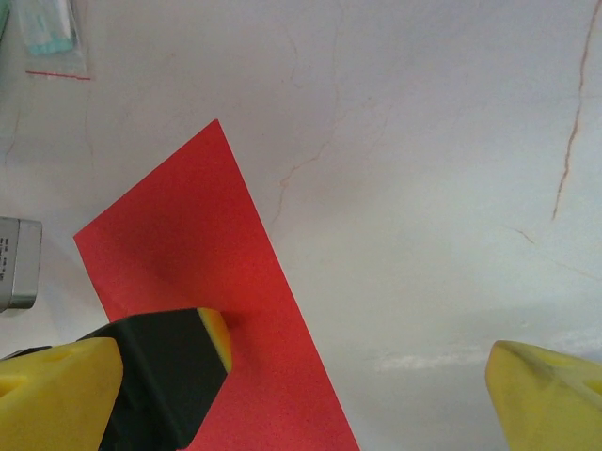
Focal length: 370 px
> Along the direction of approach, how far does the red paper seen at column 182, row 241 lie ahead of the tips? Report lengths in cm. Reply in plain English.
Along where the gripper points, the separation between its tips and the red paper seen at column 182, row 241 is 12.2 centimetres.
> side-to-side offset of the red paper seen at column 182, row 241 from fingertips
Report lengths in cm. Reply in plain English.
The arm's lateral step to align the jaws with the red paper seen at column 182, row 241 is 7.2 centimetres left.
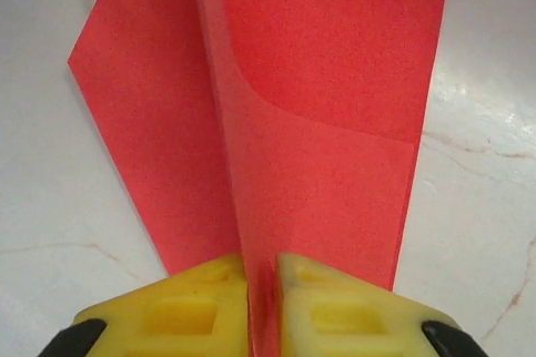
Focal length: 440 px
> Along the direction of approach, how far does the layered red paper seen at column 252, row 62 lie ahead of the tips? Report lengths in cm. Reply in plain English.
Along where the gripper points, the separation between its tips and the layered red paper seen at column 252, row 62 is 4.7 centimetres.
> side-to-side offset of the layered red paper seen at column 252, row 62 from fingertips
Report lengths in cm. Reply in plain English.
The arm's lateral step to align the jaws with the layered red paper seen at column 252, row 62 is 0.4 centimetres left.
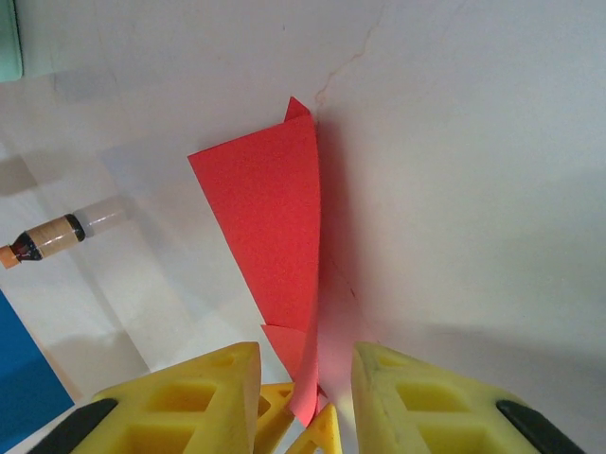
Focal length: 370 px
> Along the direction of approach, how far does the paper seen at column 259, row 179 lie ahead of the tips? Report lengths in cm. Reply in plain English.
Along where the gripper points, the separation between its tips and the paper seen at column 259, row 179 is 7.9 centimetres.
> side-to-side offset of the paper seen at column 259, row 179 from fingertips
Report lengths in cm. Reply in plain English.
The arm's lateral step to align the jaws with the paper seen at column 259, row 179 is 1.9 centimetres left.
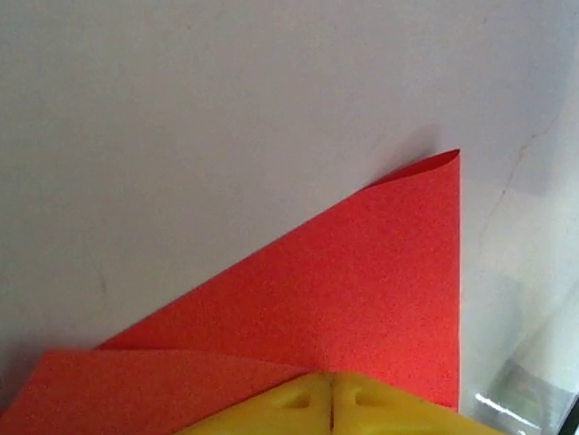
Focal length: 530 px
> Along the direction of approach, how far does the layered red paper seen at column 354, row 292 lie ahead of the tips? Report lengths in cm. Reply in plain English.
Along where the gripper points, the separation between its tips and the layered red paper seen at column 354, row 292 is 0.6 centimetres.
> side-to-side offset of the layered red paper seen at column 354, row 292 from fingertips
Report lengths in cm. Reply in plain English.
The arm's lateral step to align the jaws with the layered red paper seen at column 354, row 292 is 0.4 centimetres right.
